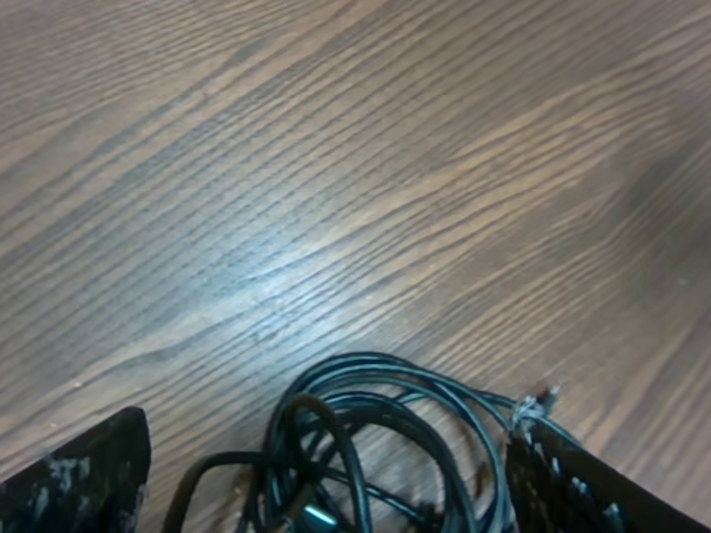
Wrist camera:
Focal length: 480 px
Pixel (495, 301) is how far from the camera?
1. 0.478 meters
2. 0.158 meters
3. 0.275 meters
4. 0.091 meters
3. 0.275 meters
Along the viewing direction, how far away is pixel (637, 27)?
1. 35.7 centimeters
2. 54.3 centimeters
1. 35.7 centimeters
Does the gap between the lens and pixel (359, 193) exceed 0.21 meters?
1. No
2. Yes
2. Yes
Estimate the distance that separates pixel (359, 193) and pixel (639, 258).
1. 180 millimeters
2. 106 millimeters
1. 180 millimeters
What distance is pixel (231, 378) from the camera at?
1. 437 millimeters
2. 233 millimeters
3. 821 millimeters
2. 233 millimeters
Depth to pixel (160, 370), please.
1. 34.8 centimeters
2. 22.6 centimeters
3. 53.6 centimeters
2. 22.6 centimeters
